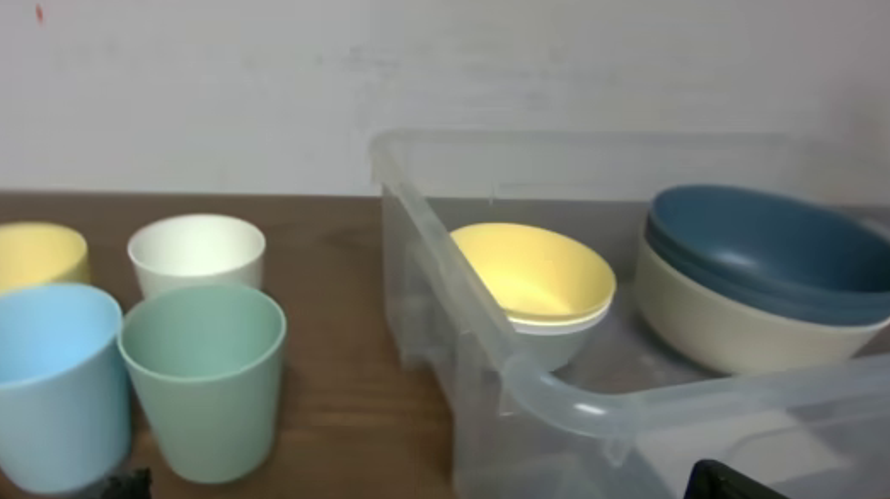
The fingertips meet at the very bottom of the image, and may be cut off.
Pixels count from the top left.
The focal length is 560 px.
- Is the separation between the pale green cup seen at (205, 332) and the tool tip below 20 cm? Format: JSON
- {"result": false}
- how much further does the gripper need to advance to be level with the yellow cup seen at (0, 259)
(in cm) Roughly is fine. Format: JSON
- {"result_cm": 23}
- Compute the lateral displacement of the container seen at (580, 440) from the center of the fingertips. (in cm) Roughly is fine. Format: JSON Positive means right.
- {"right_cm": 6}
- To get my fingers lined up with the white cup seen at (190, 251), which way and how far do I move sideways? (in cm) Roughly is fine. Format: JSON Count right as positive.
- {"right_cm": -14}
